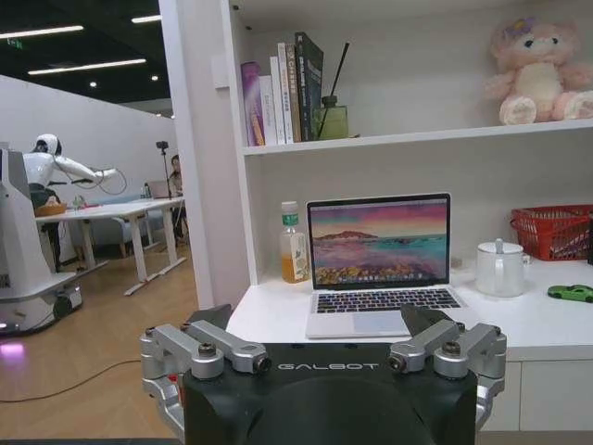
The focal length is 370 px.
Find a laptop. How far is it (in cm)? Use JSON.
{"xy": [380, 263], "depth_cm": 79.9}
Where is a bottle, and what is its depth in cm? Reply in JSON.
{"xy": [295, 242], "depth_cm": 90.6}
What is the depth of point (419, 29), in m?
1.002
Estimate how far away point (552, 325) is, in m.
0.605
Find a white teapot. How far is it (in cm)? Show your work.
Pixel: (501, 269)
Edge pixels: (499, 238), (499, 297)
Span in the image = 297 - 238 = 59 px
Real span: about 12.1 cm
Distance = focal length * real span / span in the image = 370 * 12.1 / 59 = 75.9 cm
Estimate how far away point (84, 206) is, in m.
3.753
